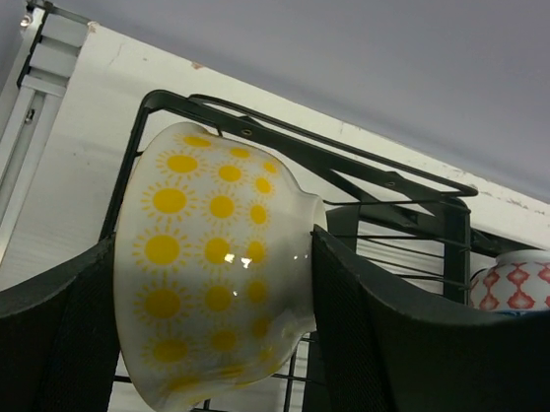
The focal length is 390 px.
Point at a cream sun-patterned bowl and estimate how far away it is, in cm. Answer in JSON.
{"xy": [215, 273], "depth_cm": 11.1}
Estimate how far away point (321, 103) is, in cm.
37.6
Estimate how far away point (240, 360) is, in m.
0.117
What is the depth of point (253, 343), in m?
0.117
